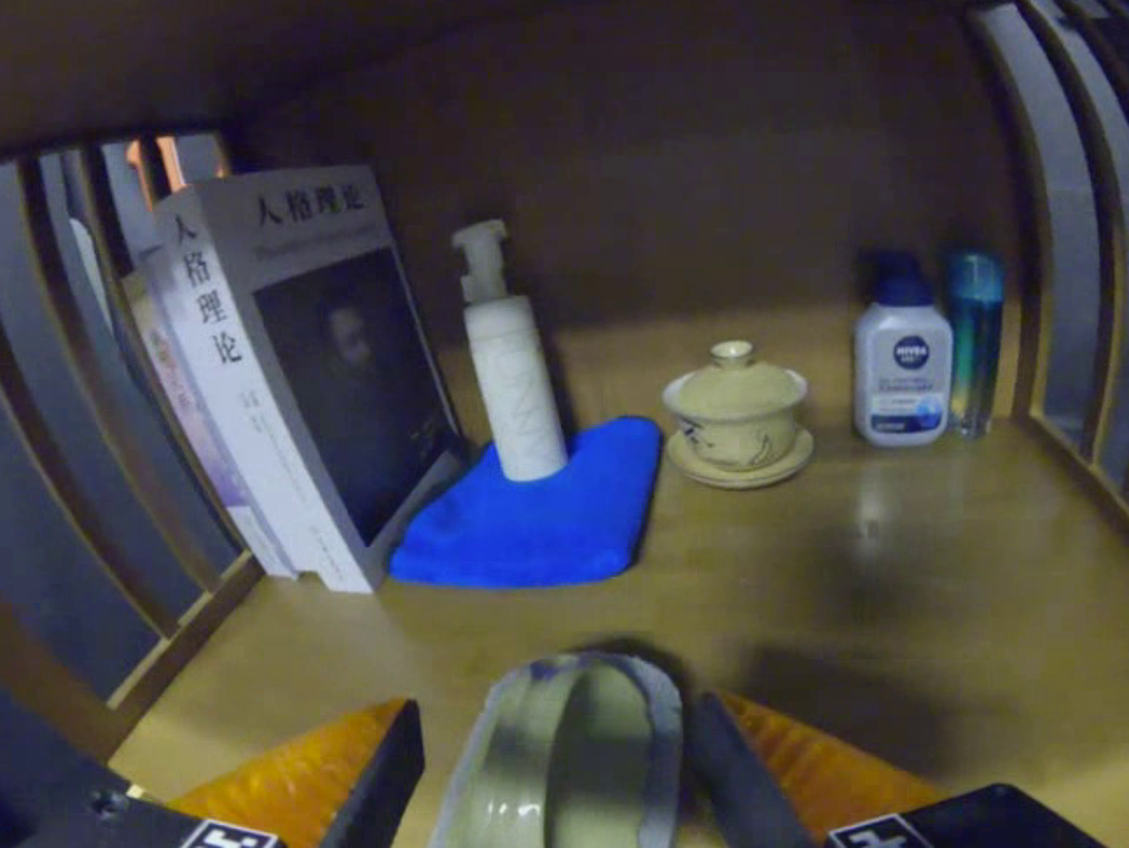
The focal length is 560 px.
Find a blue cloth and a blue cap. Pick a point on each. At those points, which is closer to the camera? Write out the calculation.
Blue cloth: at (509, 532), depth ≈ 29.2 cm
Blue cap: at (974, 273), depth ≈ 24.3 cm
Depths: 24.3 < 29.2
Answer: blue cap
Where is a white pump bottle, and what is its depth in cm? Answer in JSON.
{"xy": [500, 322], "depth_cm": 31.3}
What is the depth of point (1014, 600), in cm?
18.6
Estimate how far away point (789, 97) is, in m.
0.230
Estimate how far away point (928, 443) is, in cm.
31.3
